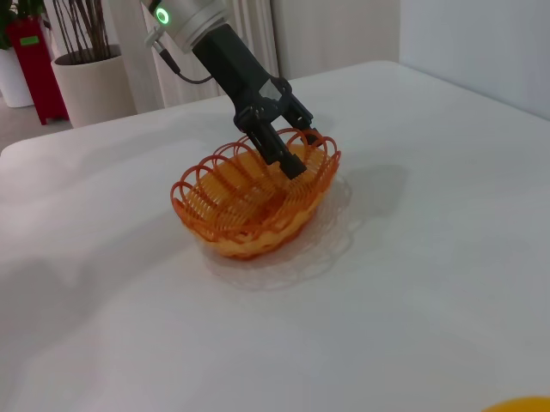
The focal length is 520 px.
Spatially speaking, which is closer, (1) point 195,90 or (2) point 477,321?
(2) point 477,321

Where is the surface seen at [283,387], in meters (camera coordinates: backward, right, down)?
(-0.307, 0.002, 0.106)

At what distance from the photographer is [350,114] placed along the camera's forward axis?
0.680 m

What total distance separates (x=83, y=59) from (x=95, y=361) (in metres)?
2.069

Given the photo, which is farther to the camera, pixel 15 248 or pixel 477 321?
pixel 15 248

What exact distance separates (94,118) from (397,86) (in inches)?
62.61

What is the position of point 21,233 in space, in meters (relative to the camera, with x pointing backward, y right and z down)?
(-0.504, -0.249, 0.026)

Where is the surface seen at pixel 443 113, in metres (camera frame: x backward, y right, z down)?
(-0.642, 0.200, -0.114)

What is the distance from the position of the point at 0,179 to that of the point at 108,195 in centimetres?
16.5

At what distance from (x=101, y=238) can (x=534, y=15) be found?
1.679 ft

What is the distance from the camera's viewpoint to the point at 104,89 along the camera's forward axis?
2007 millimetres

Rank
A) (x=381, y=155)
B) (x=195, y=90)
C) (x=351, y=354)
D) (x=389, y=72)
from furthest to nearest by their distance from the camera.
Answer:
1. (x=195, y=90)
2. (x=389, y=72)
3. (x=381, y=155)
4. (x=351, y=354)

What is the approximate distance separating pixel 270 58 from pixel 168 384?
1.804 metres

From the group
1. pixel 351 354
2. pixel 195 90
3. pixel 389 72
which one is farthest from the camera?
pixel 195 90

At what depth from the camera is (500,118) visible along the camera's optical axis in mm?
609

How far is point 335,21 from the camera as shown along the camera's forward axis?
4.742 ft

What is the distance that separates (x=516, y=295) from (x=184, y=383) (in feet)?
0.732

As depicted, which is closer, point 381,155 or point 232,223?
point 232,223

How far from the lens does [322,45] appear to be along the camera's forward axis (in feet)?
5.180

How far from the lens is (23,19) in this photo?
93.88 inches

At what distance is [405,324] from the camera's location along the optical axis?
339 mm

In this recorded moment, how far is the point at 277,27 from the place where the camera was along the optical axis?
1930 mm

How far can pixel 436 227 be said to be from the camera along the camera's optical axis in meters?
0.430
